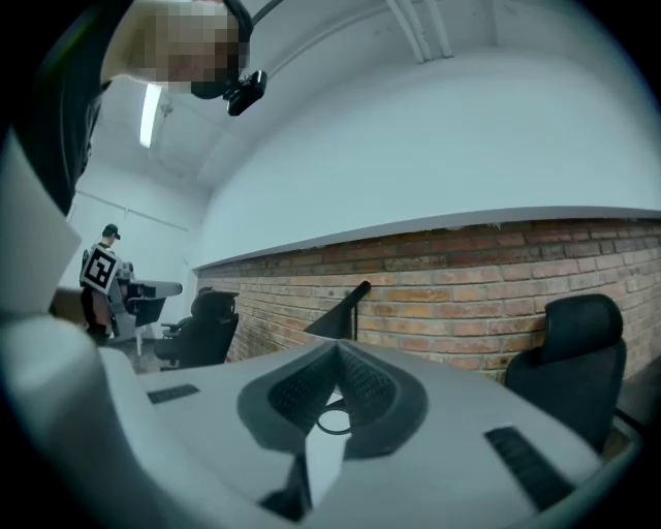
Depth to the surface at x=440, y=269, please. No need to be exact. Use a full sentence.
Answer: From where the picture was taken, the surface at x=440, y=269 is about 50 cm away.
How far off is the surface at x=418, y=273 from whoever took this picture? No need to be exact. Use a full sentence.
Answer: The surface at x=418, y=273 has a depth from the camera of 54 cm.
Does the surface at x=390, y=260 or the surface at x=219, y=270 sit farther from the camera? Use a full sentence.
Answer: Depth comparison of the surface at x=390, y=260 and the surface at x=219, y=270: the farther is the surface at x=219, y=270.
